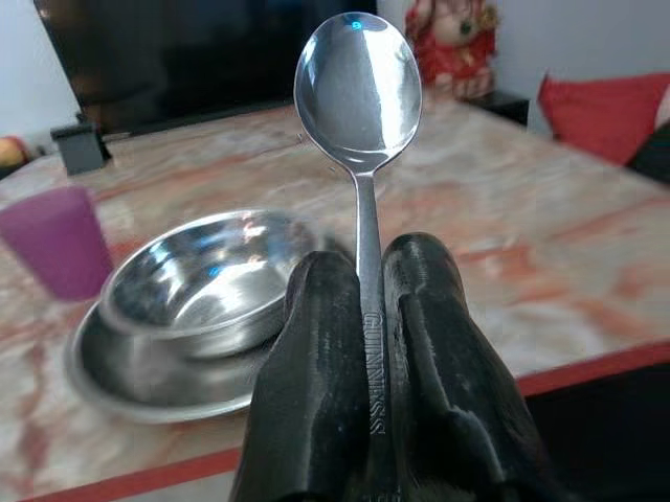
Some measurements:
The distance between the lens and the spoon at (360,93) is 137 millimetres.
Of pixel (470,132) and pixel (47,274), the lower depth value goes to pixel (47,274).
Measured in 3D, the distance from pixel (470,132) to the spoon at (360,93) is 501 millimetres.
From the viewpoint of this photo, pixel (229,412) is 195 millimetres away.
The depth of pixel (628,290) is 269 millimetres.
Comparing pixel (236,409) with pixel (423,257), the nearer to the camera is pixel (423,257).
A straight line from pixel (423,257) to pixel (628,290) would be 246 millimetres long.
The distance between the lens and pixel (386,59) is 137 millimetres.
